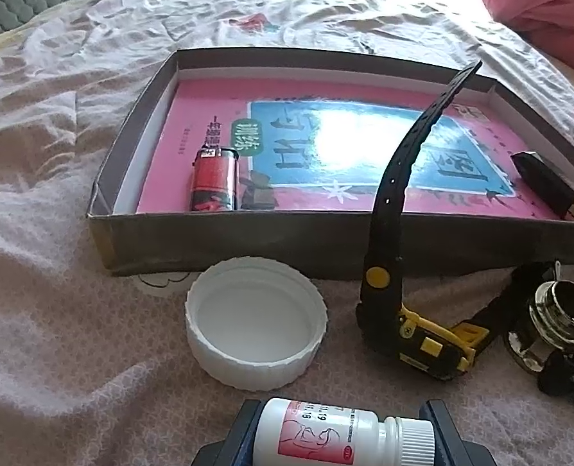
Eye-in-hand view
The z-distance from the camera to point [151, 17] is 510mm.
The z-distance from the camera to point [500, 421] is 123mm.
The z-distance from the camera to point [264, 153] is 236mm.
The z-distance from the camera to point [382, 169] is 232mm.
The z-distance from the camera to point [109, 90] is 305mm.
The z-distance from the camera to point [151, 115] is 243mm.
